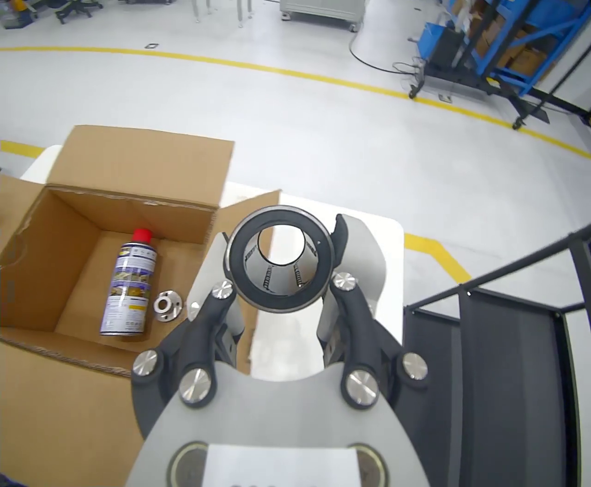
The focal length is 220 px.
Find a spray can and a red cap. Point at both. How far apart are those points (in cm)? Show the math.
Spray can: pixel (123, 317), depth ≈ 34.2 cm
Red cap: pixel (142, 235), depth ≈ 41.7 cm
Gap in the image plane ≈ 13.0 cm
Depth gap = 41.7 - 34.2 = 7.5 cm
Total distance = √(gap in the image plane² + depth gap²) = √(13.0² + 7.5²) = 15.0 cm
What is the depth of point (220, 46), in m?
2.35
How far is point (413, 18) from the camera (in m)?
3.53
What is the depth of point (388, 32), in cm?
301.8
